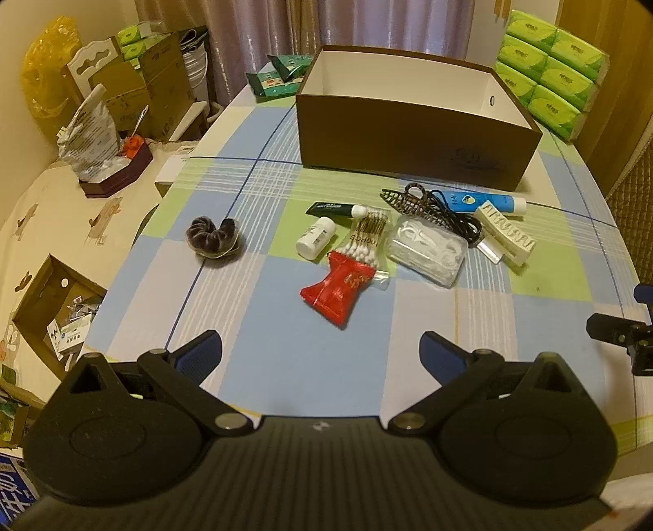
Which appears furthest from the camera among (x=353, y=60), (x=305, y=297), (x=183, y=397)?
(x=353, y=60)

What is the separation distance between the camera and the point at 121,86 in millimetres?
830

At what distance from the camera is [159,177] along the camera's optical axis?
587 millimetres

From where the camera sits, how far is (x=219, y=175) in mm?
439

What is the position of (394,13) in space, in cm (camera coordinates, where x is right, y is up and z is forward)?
(35.6, 120.7, 109.3)

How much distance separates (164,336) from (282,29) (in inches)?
62.36

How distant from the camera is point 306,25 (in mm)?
1191

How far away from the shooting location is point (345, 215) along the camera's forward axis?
0.354 m

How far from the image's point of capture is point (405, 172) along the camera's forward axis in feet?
1.384

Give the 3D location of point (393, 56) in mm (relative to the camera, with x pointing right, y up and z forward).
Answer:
(137, 384, 470)

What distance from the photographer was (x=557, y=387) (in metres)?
0.067

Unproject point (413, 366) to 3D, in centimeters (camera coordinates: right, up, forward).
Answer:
(8.8, -10.1, 27.1)

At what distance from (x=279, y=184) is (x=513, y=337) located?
0.360m

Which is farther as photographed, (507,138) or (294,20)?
(294,20)

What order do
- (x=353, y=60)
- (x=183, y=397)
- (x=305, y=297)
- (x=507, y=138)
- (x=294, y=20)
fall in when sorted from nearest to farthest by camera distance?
(x=183, y=397) → (x=305, y=297) → (x=507, y=138) → (x=353, y=60) → (x=294, y=20)

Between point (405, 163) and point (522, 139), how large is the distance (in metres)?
0.178

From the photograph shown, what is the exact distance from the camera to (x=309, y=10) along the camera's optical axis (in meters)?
1.110

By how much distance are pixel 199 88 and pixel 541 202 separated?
1.612 m

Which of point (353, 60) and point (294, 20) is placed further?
point (294, 20)

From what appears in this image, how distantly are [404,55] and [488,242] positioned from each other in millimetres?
388

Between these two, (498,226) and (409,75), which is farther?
(409,75)

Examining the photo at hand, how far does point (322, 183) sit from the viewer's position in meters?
0.422

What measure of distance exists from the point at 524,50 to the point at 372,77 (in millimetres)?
418
